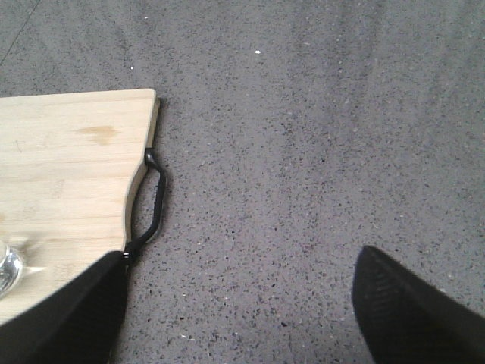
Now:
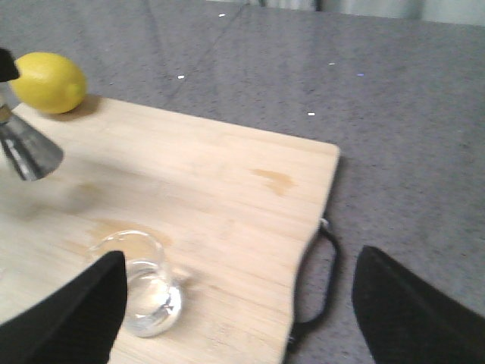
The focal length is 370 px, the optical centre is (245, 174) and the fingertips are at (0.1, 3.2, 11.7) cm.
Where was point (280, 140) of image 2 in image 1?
[99, 97]
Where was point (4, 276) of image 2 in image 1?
out of view
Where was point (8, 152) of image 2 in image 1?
out of view
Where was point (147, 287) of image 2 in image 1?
out of view
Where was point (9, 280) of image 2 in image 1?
out of view
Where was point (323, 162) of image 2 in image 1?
[141, 106]
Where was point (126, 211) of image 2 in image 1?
out of view
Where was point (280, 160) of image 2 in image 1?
[102, 115]
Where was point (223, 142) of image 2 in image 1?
[44, 114]
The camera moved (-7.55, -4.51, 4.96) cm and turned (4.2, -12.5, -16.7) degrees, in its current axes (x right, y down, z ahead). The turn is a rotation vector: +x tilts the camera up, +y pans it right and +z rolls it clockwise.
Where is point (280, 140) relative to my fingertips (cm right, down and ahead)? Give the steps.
Same point in image 1: (99, 97)
Lens distortion: small
With the camera's turn undone = (99, 97) rotated by (-4.2, 12.5, 16.7) degrees = (209, 103)
Parallax in x = 209 - 280 = -71 px
Pixels from centre = 209 - 245 = -36 px
Depth = (focal length * move right - pixels from centre * move ahead) / parallax = (370 * (-7.55) - (-36) * 4.96) / (-71) = (-2793.5 - (-178.56)) / (-71) = -2614.94 / (-71) = 36.8 cm
Right of the camera = (x - centre x) * depth / focal length = (280 - 245) * 36.8 / 370 = 3.5 cm
Down from the camera = (y - centre y) * depth / focal length = (140 - 174) * 36.8 / 370 = -3.4 cm
From the fingertips = (right, down, depth) - fingertips = (3.5, -3.4, 36.8) - (0.1, 3.2, 11.7) = (3.4, -6.6, 25.1) cm
Between the fingers? no
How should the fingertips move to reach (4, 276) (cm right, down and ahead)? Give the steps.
Same point in image 1: out of view, so can't triangulate
Depth: about 29.4 cm
Right of the camera: about -19.0 cm
Down from the camera: about 8.0 cm
From the fingertips = (right, down, depth) - fingertips = (-19.0, 8.0, 29.4) - (0.1, 3.2, 11.7) = (-19.1, 4.8, 17.7) cm
Between the fingers? no
